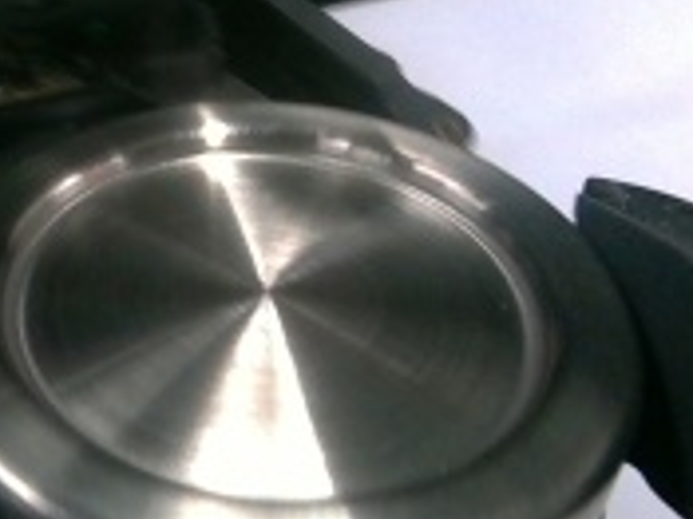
Pick the farther one: the lid at pixel x=275, y=342 or point x=199, y=13. Tell me briefly.
Point x=199, y=13 is further.
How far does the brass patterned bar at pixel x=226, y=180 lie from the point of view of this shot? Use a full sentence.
I can't find the brass patterned bar in this picture.
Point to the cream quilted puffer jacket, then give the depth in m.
I can't tell, because I don't see any cream quilted puffer jacket.
